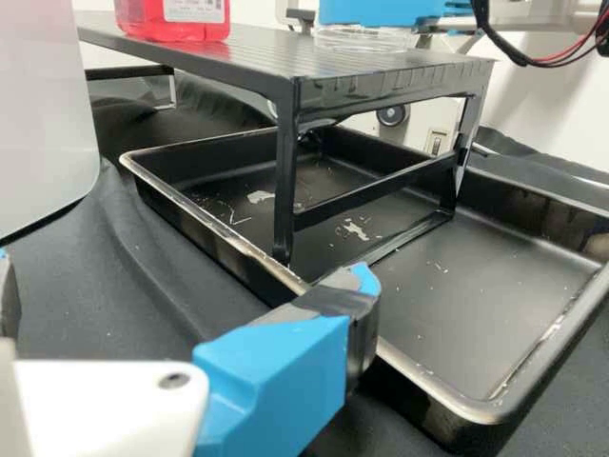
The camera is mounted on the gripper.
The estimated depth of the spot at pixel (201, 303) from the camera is 28.6 cm.
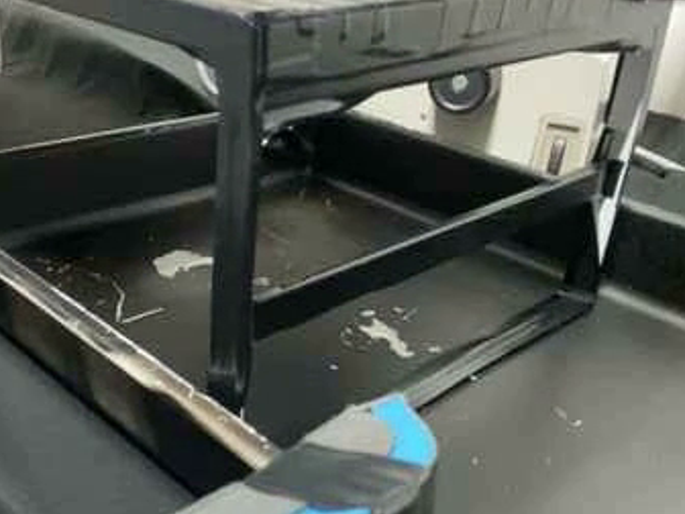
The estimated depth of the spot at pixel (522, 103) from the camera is 56.9 cm.
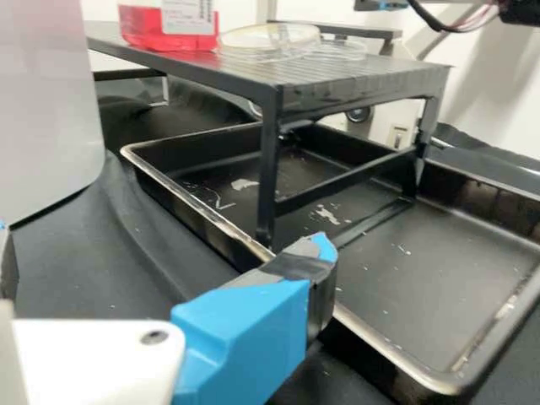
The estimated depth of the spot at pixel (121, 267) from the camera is 29.2 cm.
